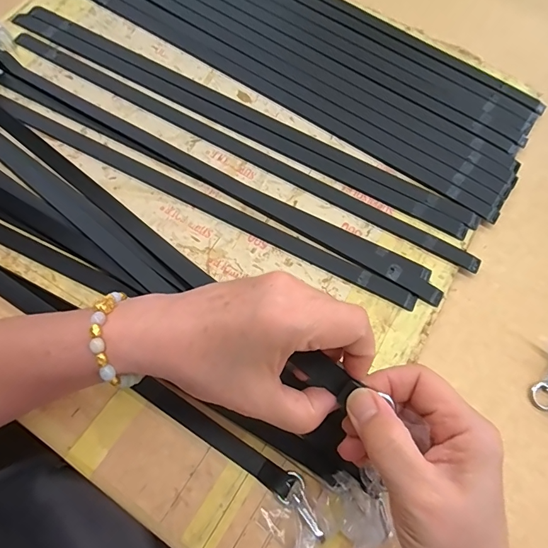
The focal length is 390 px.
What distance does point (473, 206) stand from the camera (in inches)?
14.54

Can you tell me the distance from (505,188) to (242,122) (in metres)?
0.266

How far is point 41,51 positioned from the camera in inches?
16.22

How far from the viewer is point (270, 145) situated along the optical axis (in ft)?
1.270

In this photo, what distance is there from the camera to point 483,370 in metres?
0.331

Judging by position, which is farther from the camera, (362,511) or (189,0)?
(189,0)

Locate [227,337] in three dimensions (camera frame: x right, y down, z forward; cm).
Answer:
(-2.4, 3.2, 19.8)

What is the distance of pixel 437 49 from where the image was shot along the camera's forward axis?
432 mm

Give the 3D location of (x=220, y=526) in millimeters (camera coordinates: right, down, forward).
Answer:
(-38, 180, 280)

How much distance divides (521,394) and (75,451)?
1.165 ft

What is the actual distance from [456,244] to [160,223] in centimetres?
27.0

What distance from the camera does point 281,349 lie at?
19.5cm

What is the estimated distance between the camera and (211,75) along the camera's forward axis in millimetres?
410

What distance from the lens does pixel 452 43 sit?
436 mm

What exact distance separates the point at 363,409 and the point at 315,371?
0.038 m

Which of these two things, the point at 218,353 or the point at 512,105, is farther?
the point at 512,105

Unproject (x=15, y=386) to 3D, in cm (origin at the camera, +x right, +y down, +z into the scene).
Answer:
(-15.7, 6.8, 23.7)

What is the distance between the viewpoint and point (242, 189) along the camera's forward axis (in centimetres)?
37.0

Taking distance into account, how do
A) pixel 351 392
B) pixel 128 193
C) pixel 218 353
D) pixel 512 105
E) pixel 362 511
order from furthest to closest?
1. pixel 512 105
2. pixel 128 193
3. pixel 362 511
4. pixel 351 392
5. pixel 218 353

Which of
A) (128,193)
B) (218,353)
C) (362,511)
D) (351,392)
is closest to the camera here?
(218,353)

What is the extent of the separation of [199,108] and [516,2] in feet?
1.300

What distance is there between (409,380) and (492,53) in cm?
40.4

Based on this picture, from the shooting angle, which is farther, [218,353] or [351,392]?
[351,392]
